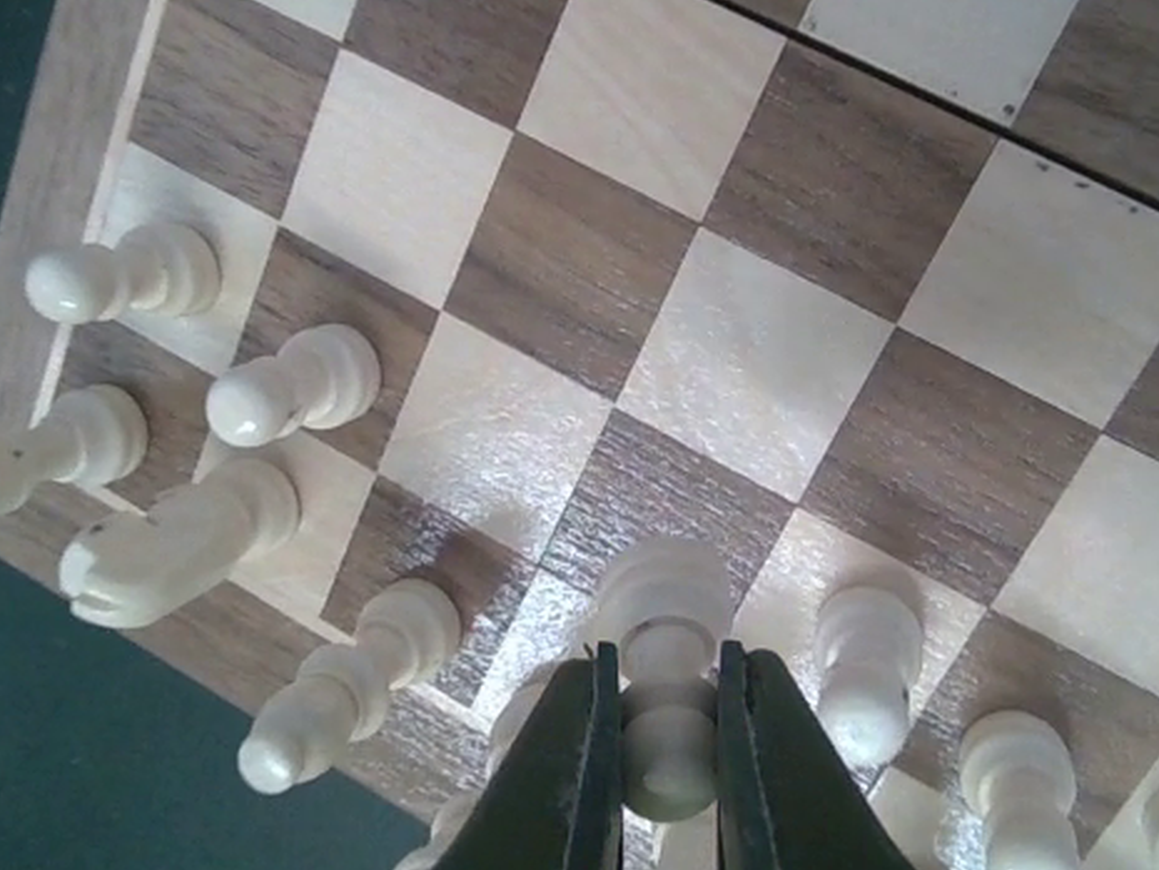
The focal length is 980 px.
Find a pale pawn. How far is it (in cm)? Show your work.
Location: (163, 272)
Edge pixels: (25, 280), (219, 266)
Size in the image = sqrt((219 - 25)^2 + (280 - 266)^2) = 195 px
Actual size ≈ 2.9 cm
Depth = focal length * actual size / size in the image = 980 * 2.9 / 195 = 14.6 cm
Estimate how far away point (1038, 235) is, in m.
0.13
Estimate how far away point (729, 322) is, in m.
0.14
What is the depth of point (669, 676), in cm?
9.0
